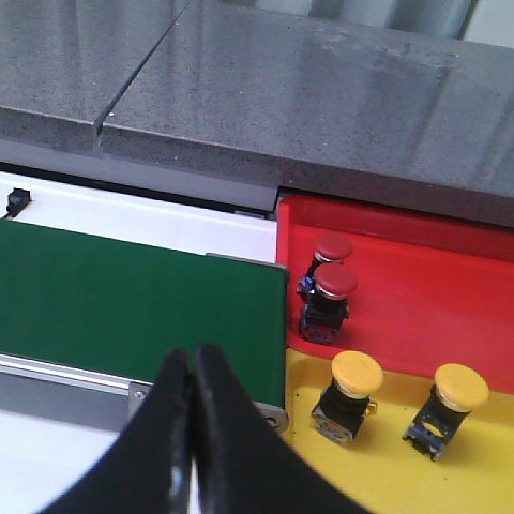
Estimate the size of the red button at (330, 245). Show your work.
True size ~ 3.6 cm
Endpoints: (315, 245), (351, 245)
Apparent size = 351 - 315 = 36 px
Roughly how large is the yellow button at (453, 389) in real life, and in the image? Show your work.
True size ~ 3.6 cm
Endpoints: (440, 399), (478, 374)
Apparent size = sqrt((478 - 440)**2 + (399 - 374)**2) = 45 px
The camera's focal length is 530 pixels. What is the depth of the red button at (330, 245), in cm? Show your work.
Depth = focal length * true size / apparent size = 530 * 3.6 / 36 = 53.0 cm
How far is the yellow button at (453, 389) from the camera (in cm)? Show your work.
Depth = focal length * true size / apparent size = 530 * 3.6 / 45 = 42.4 cm
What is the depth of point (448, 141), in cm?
67.8
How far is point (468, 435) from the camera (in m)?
0.450
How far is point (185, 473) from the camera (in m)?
0.071
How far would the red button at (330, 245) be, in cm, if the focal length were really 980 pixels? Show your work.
Depth = focal length * true size / apparent size = 980 * 3.6 / 36 = 98.0 cm
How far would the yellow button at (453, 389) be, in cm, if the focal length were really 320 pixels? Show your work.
Depth = focal length * true size / apparent size = 320 * 3.6 / 45 = 25.6 cm
